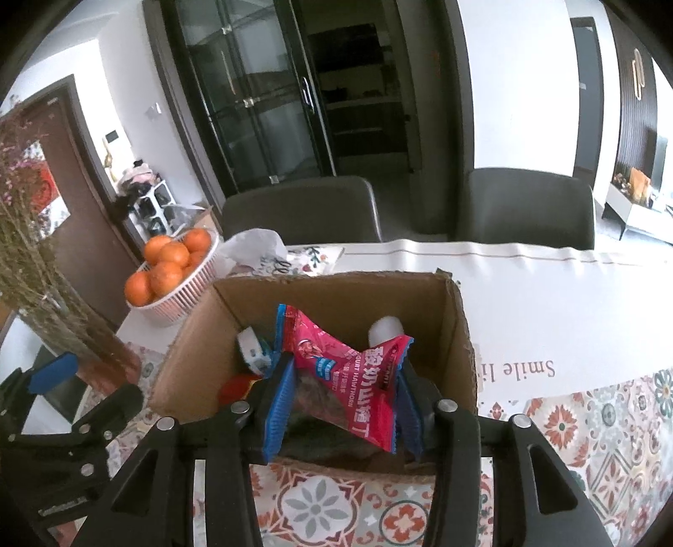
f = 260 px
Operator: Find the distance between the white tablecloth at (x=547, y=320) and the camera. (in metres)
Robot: 0.289m
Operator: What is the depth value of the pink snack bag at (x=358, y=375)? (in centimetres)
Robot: 10.6cm
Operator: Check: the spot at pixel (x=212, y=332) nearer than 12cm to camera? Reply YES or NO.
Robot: NO
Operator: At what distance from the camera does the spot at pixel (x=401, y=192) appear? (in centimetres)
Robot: 214.6cm
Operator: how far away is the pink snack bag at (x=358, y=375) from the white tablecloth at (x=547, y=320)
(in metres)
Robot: 0.348m
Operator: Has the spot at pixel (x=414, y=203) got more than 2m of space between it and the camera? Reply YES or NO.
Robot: NO
